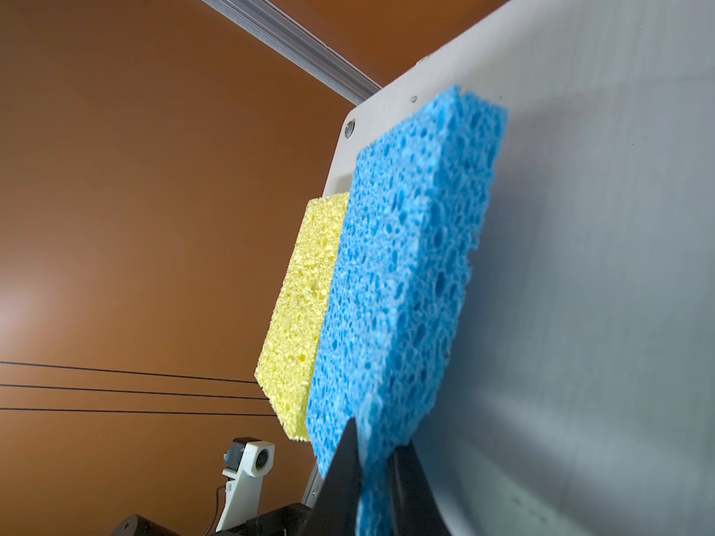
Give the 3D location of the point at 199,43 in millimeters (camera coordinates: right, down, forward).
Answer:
(-254, -341, 495)

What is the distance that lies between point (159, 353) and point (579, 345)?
67.9 cm

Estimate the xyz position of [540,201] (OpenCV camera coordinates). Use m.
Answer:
(0.055, -0.019, 0.086)

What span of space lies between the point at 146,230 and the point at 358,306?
56.5 centimetres

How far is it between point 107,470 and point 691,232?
845 mm

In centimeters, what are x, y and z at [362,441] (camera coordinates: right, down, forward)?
(0.2, 4.0, 7.6)

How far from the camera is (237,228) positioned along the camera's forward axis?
0.589 meters

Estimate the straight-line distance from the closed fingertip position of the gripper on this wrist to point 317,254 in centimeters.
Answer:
10.3

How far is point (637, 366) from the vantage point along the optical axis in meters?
0.060

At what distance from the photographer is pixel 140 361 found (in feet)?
1.895

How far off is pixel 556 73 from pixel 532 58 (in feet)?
0.046

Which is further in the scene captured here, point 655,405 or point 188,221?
point 188,221

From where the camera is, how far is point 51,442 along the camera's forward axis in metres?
0.553

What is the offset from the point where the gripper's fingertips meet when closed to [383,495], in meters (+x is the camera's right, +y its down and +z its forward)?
(0.002, 0.005, -0.020)

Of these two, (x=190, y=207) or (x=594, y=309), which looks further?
(x=190, y=207)

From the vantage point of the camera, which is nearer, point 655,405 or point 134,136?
point 655,405

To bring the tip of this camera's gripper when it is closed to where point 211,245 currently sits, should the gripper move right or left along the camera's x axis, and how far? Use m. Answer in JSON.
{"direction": "left", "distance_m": 0.274}

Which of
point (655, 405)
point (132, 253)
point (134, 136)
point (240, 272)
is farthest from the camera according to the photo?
point (240, 272)

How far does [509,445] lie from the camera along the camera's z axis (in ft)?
0.257

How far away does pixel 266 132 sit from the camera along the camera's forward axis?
56.7 centimetres

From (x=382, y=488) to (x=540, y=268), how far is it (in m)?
0.068

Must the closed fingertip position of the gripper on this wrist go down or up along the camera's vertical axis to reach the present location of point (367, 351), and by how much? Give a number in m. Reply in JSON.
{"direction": "up", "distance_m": 0.027}

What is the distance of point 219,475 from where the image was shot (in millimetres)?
705

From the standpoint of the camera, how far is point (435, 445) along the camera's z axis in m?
0.098

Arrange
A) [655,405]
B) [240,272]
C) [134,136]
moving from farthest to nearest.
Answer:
[240,272] > [134,136] > [655,405]

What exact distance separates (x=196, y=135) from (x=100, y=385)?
0.444 metres

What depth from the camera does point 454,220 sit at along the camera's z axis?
7.1cm
